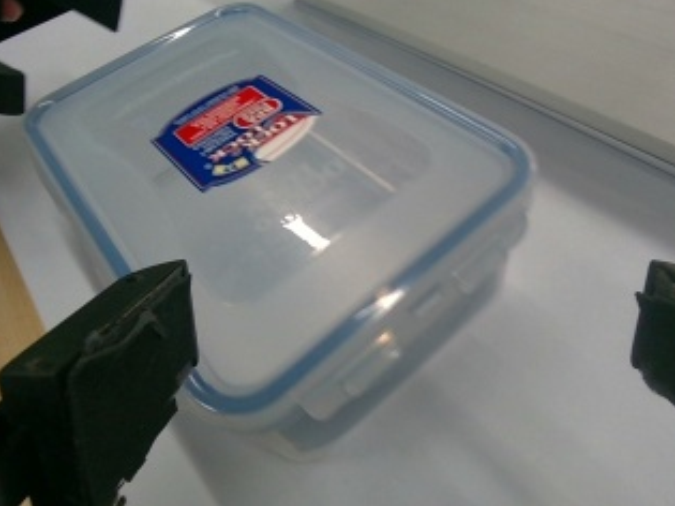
[INFO] the surface at (663, 24) depth from viewpoint: 247 mm
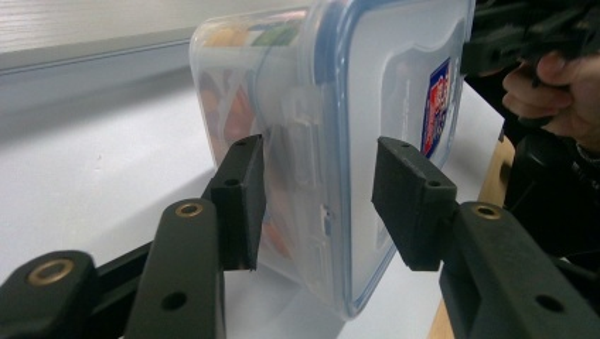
[INFO] the surface at (187, 181) depth from viewpoint: 171 mm
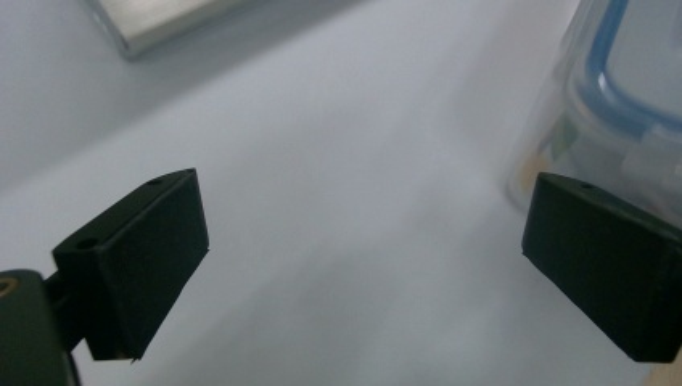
[INFO] the surface at (131, 103) depth from viewpoint: 179 mm
